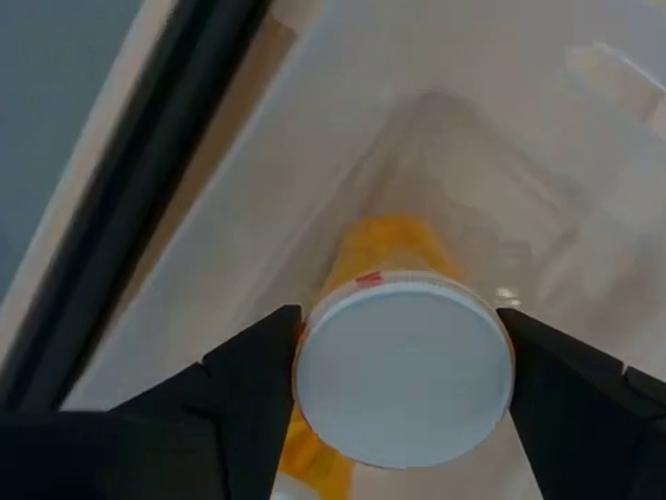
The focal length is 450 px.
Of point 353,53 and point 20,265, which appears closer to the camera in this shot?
point 353,53

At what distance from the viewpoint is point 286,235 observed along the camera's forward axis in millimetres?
164

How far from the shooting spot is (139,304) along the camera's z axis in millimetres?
175

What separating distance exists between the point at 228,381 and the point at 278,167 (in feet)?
0.343

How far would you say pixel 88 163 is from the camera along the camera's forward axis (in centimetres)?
16.0

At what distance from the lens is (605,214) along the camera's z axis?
0.147 metres

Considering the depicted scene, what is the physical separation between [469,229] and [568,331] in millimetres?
51

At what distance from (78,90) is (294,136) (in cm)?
8.1

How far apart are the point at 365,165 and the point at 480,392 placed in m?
0.090

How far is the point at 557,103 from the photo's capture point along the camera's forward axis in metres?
0.145

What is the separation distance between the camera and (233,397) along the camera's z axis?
0.065 metres

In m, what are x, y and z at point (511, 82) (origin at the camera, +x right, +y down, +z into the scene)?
(0.060, -0.056, 0.147)

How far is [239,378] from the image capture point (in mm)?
70

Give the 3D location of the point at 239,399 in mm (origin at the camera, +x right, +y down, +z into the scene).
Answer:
(-14, 22, 67)

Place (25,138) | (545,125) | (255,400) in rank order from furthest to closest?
(25,138)
(545,125)
(255,400)

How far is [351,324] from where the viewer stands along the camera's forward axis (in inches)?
3.58

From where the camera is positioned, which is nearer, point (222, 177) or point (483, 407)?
point (483, 407)

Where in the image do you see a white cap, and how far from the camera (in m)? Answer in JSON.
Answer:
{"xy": [403, 368], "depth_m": 0.093}
